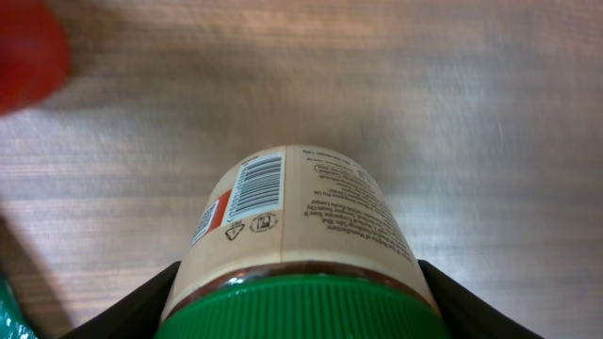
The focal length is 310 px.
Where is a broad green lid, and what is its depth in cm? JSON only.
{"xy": [287, 306], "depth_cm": 5.3}
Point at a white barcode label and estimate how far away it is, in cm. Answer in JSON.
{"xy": [256, 198], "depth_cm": 8.1}
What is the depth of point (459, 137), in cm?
18.2
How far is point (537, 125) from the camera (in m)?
0.186
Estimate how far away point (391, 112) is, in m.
0.172
